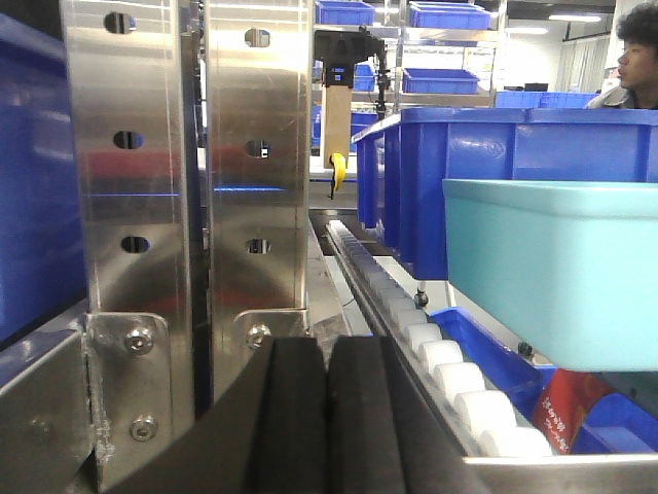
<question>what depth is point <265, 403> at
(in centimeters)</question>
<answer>~9.0 cm.</answer>
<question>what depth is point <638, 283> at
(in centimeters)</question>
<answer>~27.7 cm.</answer>
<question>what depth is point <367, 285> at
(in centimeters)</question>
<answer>~57.9 cm.</answer>
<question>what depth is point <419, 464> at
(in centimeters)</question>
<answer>~7.5 cm.</answer>
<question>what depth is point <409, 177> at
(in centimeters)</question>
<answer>~52.6 cm.</answer>
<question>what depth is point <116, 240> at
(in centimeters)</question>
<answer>~24.1 cm.</answer>
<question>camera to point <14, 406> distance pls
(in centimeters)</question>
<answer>~20.8 cm.</answer>
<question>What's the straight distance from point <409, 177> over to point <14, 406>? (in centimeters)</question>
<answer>~40.5 cm.</answer>
